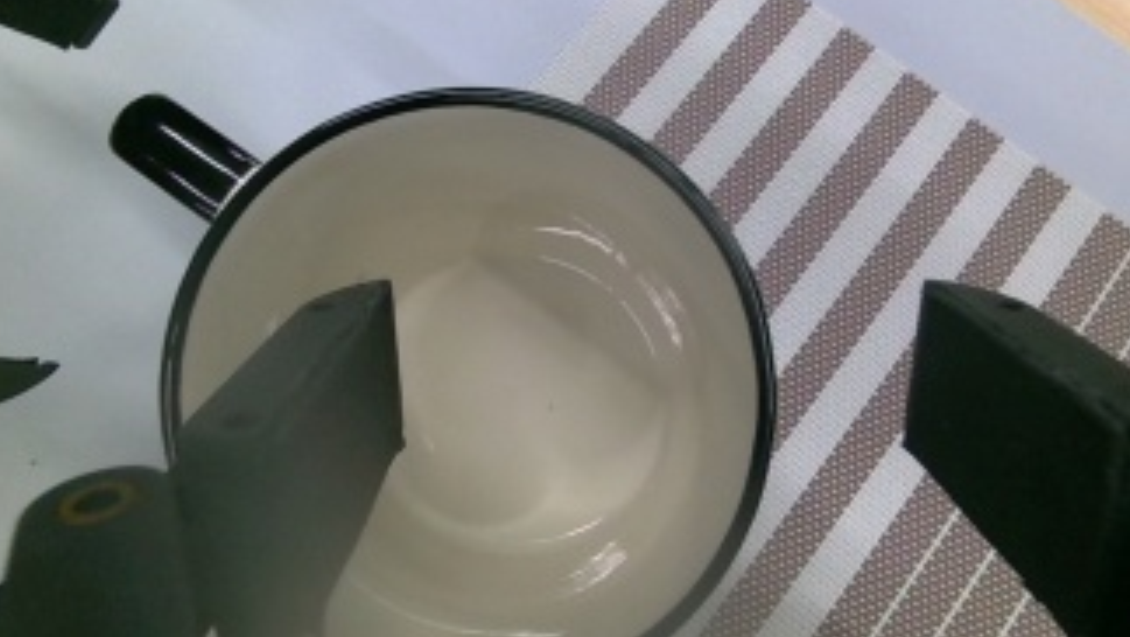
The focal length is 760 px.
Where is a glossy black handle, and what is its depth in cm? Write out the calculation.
Position in the image: (169, 145)
Opposite edges: (155, 184), (200, 121)
Span in the image = sqrt((200 - 155)^2 + (184 - 121)^2) = 77 px
Actual span: about 1.3 cm
Depth = focal length * actual span / span in the image = 760 * 1.3 / 77 = 12.8 cm
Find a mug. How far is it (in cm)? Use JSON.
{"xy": [554, 533], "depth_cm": 19.5}
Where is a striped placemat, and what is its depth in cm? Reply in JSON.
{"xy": [879, 197], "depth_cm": 21.4}
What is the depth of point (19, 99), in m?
0.219
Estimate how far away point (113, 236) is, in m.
0.211
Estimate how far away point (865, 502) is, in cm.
19.8
